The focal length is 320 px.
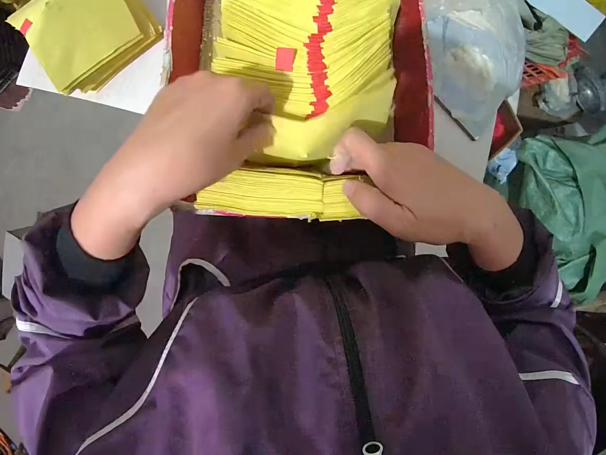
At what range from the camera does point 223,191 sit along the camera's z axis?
0.877 feet

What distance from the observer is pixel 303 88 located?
0.269 metres

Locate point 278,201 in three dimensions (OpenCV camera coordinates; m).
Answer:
(-0.022, -0.023, 0.276)

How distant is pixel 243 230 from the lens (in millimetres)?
389

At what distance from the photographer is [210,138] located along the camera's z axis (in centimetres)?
18.0

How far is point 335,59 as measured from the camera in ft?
0.869

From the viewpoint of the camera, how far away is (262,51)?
0.259m

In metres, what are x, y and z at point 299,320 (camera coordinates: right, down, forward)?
(-0.002, 0.067, 0.222)

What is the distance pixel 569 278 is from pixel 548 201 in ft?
0.782

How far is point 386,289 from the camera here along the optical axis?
9.60 inches

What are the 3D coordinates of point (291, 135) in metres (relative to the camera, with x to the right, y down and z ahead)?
(-0.010, -0.081, 0.275)

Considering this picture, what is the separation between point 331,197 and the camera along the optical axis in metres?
0.283

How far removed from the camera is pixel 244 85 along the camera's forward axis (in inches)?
7.45

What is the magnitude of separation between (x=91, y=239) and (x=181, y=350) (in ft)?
0.316
